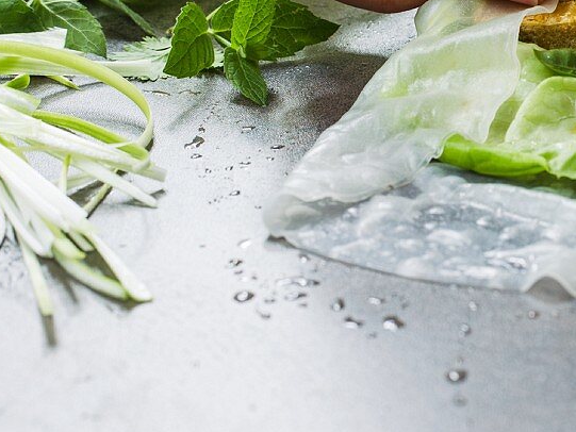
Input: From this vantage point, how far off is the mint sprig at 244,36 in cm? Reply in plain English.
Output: Around 52.9 cm.
